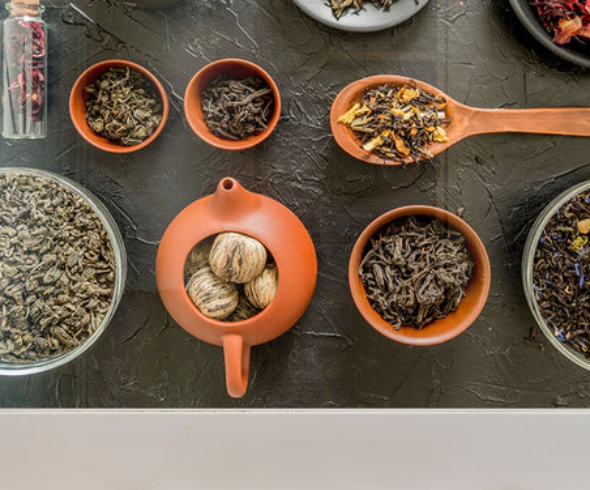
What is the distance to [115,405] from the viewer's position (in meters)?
1.35

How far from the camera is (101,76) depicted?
4.32 ft

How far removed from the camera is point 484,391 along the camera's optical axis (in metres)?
1.34

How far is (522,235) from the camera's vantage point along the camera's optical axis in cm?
133

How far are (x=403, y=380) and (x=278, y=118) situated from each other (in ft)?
1.39

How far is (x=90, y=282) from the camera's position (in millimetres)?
1281

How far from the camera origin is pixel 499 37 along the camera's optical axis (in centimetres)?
131

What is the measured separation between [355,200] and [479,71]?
10.2 inches

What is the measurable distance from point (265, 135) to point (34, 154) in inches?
13.6

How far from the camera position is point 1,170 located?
51.1 inches

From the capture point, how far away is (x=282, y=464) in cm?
133

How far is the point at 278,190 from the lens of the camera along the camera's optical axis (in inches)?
52.1

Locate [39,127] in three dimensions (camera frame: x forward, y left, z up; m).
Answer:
(1.32, 0.37, 0.17)

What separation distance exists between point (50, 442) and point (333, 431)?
0.41m

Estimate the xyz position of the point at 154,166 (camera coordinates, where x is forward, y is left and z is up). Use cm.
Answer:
(133, 21, 12)

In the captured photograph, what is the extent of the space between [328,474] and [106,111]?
24.2 inches

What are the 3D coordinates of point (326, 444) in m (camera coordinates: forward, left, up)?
(1.33, -0.05, -0.29)

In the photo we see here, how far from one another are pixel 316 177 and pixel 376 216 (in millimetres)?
105
